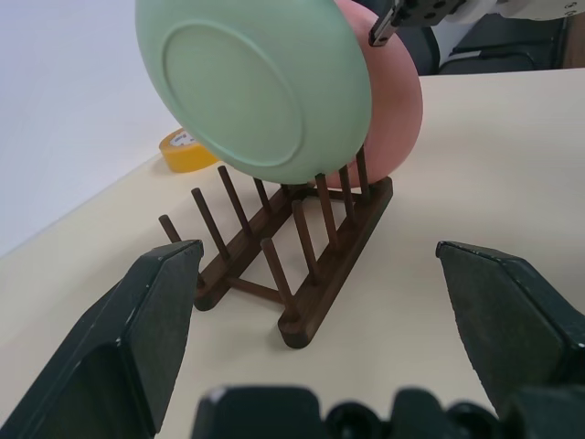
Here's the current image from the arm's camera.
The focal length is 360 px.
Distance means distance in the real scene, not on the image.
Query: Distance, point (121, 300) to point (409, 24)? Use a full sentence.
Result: Point (121, 300) and point (409, 24) are 0.21 m apart.
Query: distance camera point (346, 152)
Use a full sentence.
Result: The estimated depth of point (346, 152) from the camera is 0.24 m.
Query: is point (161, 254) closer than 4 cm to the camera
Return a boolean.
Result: false
